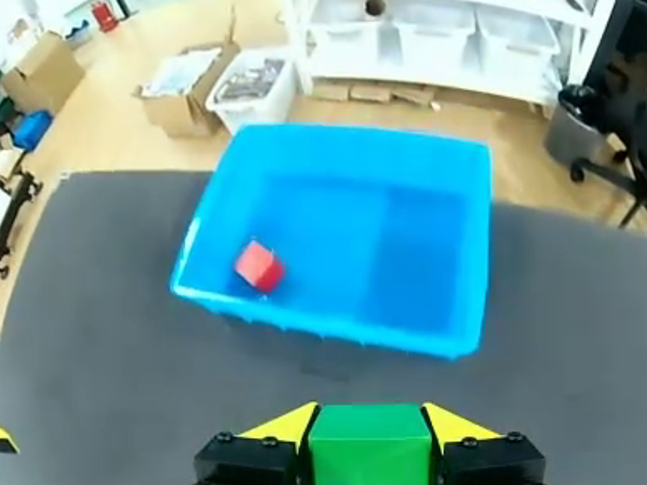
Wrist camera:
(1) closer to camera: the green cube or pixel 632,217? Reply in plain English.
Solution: Pretty sure it's the green cube.
